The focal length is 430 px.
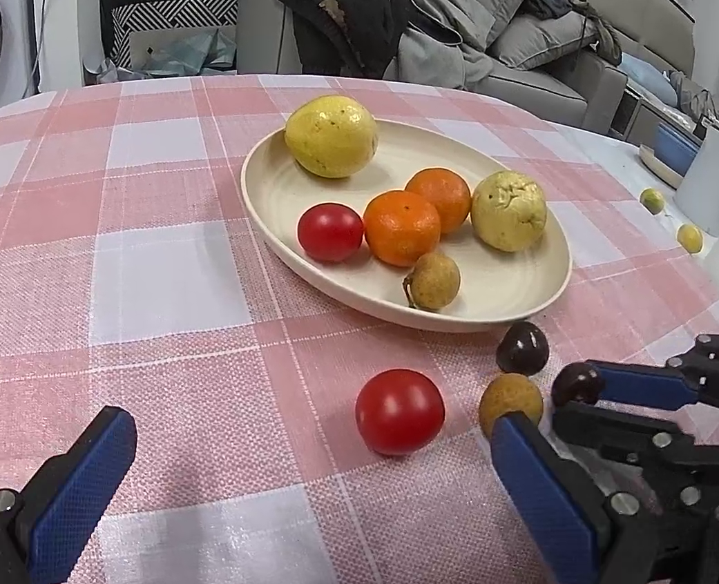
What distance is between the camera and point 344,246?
19.4cm

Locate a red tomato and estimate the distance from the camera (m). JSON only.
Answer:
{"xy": [400, 411], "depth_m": 0.135}

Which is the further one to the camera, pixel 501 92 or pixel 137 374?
pixel 501 92

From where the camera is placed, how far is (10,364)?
5.11 inches

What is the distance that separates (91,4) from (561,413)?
1.407 metres

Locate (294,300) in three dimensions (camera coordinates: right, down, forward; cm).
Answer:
(-3.0, 0.4, 19.3)

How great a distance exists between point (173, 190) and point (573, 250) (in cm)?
27.6

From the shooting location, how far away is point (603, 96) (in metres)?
1.272

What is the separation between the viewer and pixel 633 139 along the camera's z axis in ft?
3.487

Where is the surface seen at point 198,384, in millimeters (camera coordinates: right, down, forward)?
(-61, 36, 151)

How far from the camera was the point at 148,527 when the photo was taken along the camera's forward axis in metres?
0.109

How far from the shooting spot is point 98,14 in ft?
3.078

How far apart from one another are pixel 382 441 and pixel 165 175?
8.21 inches

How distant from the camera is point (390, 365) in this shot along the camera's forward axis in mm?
179

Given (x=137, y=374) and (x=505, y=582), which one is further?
(x=137, y=374)

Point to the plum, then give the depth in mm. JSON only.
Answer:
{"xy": [576, 384], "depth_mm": 158}

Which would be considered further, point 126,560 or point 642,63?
point 642,63

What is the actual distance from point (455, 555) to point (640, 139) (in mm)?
1354

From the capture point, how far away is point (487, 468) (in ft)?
0.500
